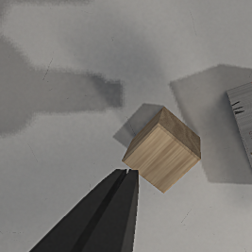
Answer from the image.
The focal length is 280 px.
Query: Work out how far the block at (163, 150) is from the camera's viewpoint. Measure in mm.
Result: 174 millimetres.
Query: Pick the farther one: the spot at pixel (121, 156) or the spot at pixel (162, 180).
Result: The spot at pixel (121, 156).
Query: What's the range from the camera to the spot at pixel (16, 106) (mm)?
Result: 226 millimetres.
